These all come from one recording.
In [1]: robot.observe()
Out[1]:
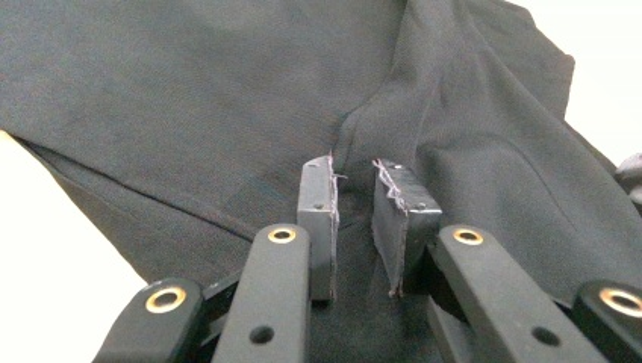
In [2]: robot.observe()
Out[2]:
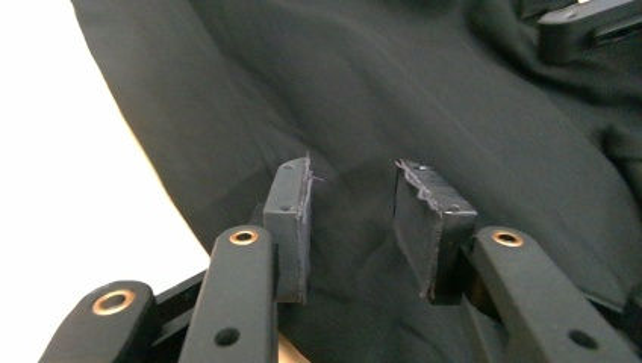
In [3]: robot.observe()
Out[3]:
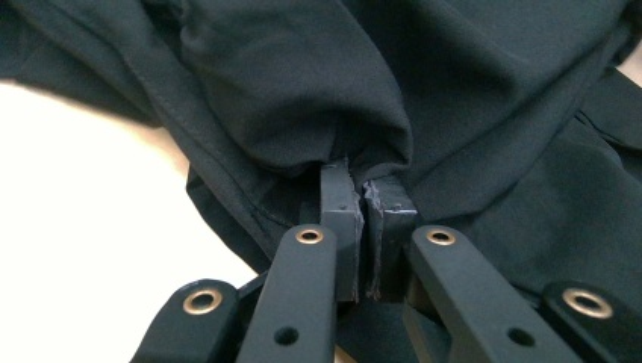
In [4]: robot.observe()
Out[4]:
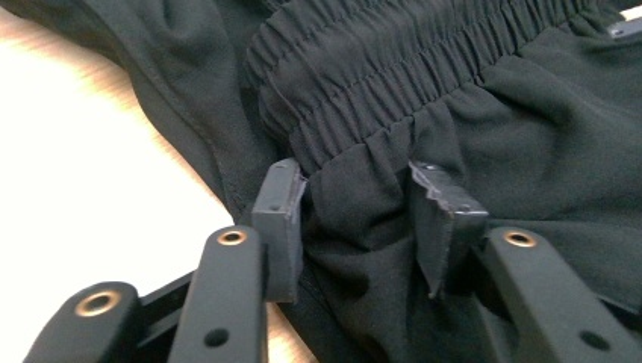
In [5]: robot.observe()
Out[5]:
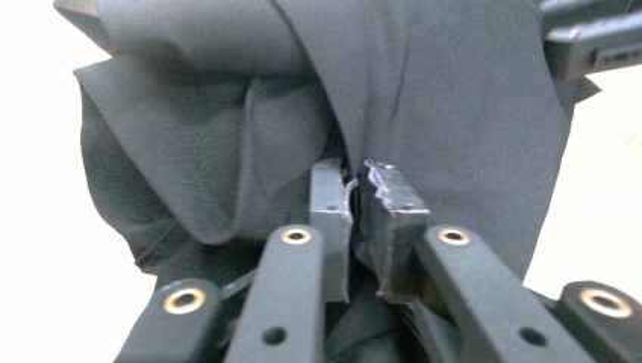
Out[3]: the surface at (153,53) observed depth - 11.5 cm.
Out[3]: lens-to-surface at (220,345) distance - 4.9 cm.
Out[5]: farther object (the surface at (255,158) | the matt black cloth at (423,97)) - The matt black cloth at (423,97).
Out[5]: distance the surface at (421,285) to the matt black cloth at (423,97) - 7.8 cm.
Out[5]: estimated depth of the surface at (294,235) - 7.4 cm.
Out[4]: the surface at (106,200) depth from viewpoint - 10.4 cm.
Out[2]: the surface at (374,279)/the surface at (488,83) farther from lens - The surface at (488,83).
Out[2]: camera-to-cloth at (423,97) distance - 16.1 cm.
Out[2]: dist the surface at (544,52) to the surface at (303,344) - 17.1 cm.
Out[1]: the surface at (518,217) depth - 15.5 cm.
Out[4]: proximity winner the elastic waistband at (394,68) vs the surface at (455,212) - The surface at (455,212).
